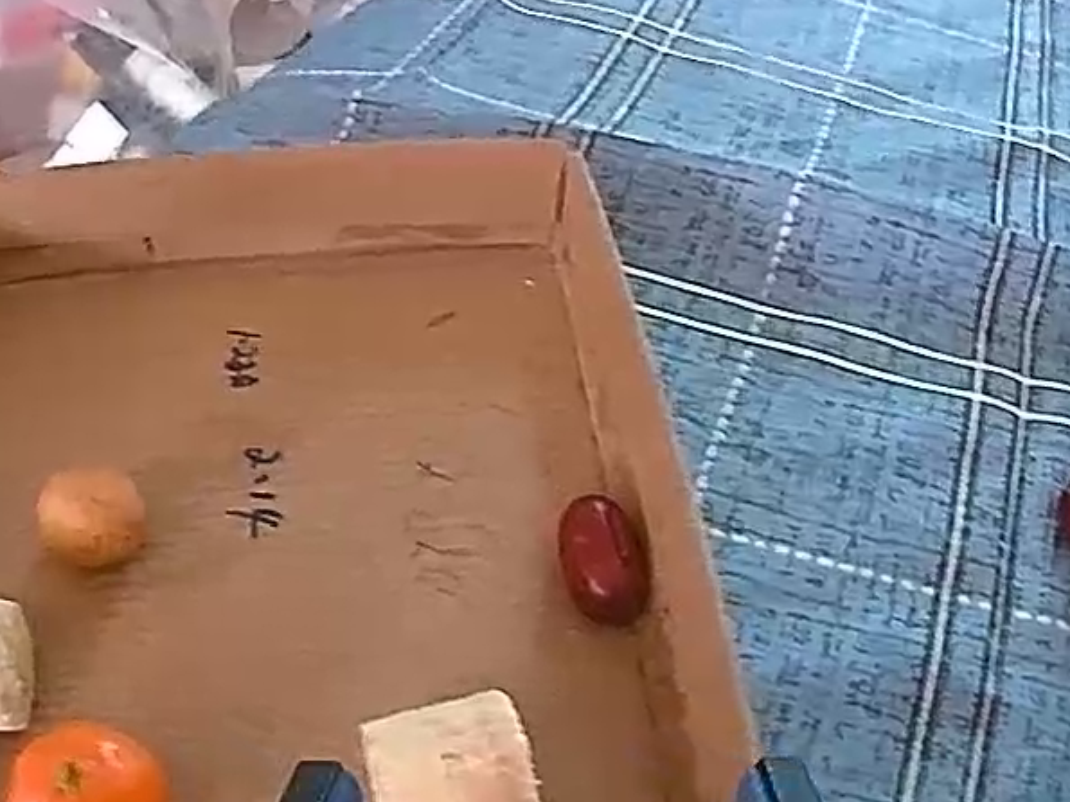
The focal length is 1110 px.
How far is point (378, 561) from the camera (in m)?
0.265
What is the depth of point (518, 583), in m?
0.265
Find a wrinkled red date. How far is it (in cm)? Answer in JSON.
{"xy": [605, 561], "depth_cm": 25.4}
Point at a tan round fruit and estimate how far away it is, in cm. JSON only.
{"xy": [96, 520], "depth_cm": 24.4}
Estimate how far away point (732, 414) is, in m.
0.306
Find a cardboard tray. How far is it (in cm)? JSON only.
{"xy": [355, 367], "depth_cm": 30.3}
